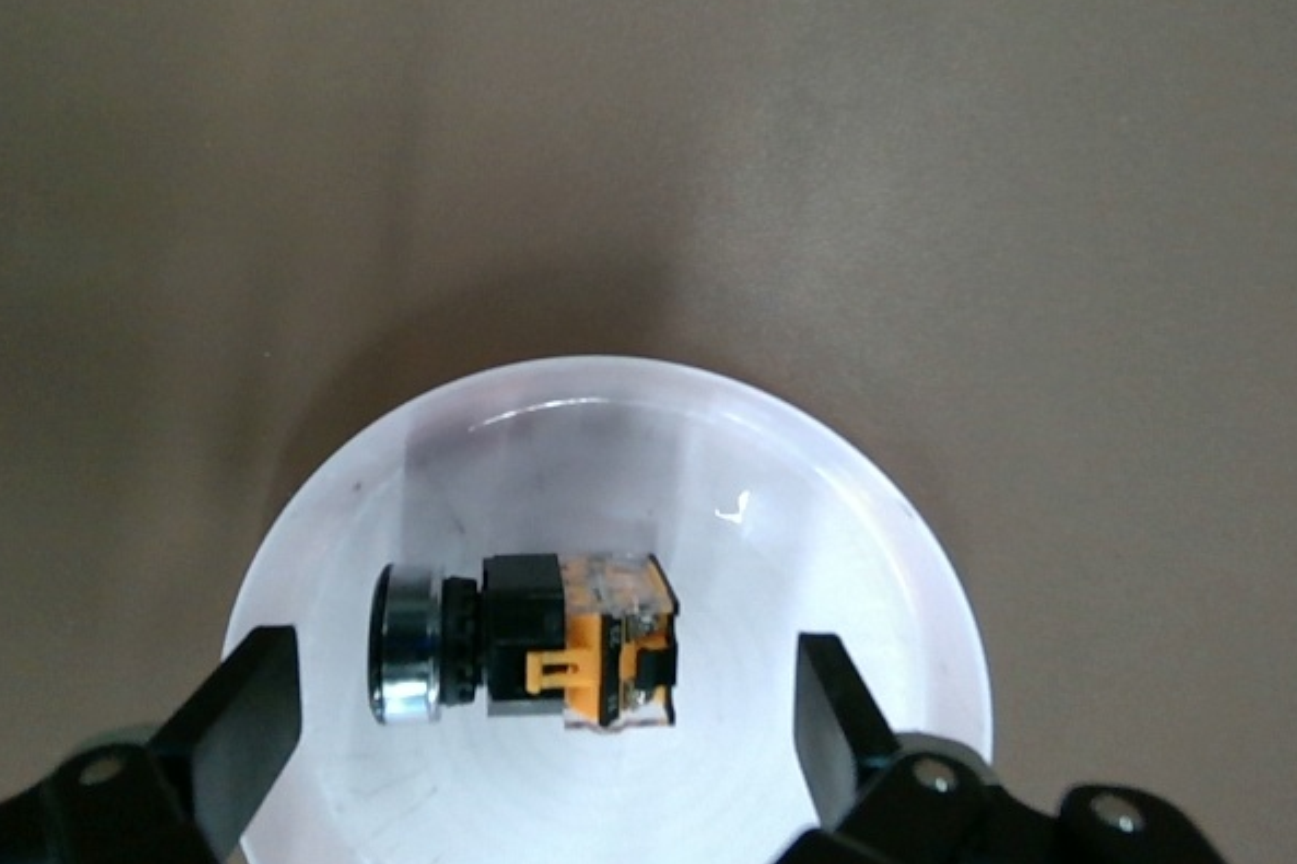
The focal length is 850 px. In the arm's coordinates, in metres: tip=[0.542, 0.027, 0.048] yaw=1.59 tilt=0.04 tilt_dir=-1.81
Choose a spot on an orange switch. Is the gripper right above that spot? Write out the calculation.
Orange switch: pixel (530, 639)
Spot straight below the gripper: (564, 609)
Gap right in the picture: about -0.007 m
Gap up in the picture: about -0.005 m
Picture right, in the arm's axes = (cos(yaw), sin(yaw)) = (cos(1.59), sin(1.59)) = (-0.019, 1.000)
Picture up, in the arm's axes = (-sin(yaw), cos(yaw)) = (-1.000, -0.019)
Move = gap right * picture right + gap up * picture up = -0.007 * (-0.019, 1.000) + (-0.005) * (-1.000, -0.019) = (0.005, -0.007) m
Goal = tip + move = (0.542, 0.027) + (0.005, -0.007) = (0.547, 0.020) m
Distance to move = sqrt(0.005^2 + (-0.007)^2) = 0.009 m
Lined up (within 0.02 m)? 0.009 < 0.02, so yes
